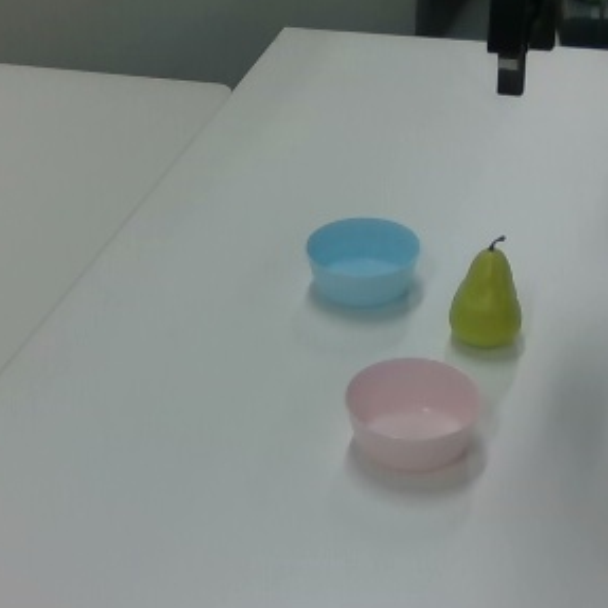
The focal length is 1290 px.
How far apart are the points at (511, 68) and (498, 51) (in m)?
0.030
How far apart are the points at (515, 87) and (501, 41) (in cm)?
4.2
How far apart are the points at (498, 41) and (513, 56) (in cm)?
2.8
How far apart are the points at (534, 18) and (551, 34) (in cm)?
9.6
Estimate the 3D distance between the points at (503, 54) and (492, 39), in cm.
1.5
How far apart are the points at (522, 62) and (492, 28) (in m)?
0.047
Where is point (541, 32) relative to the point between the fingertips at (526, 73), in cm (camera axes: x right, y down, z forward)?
1.8, -4.0, 1.9
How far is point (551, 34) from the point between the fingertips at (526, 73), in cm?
4.8
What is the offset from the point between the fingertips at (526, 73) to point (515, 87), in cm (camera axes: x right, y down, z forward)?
-2.1, 2.4, -4.8
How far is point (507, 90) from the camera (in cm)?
106.5
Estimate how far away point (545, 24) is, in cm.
112.1
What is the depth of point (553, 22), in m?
1.117
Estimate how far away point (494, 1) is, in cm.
101.1
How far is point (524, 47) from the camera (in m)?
1.037
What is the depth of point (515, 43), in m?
1.019
